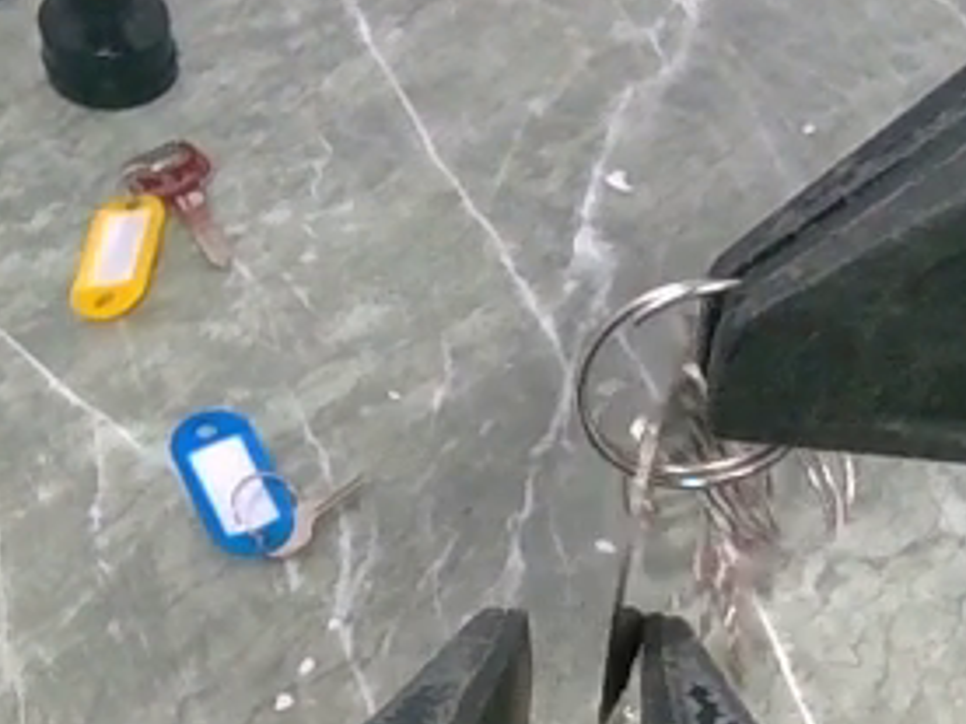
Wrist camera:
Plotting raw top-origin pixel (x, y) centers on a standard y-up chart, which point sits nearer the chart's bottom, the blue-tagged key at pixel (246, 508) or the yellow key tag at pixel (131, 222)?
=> The yellow key tag
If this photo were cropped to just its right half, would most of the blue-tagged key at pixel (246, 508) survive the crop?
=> No
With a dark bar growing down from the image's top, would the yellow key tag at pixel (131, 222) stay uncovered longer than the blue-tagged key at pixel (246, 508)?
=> No
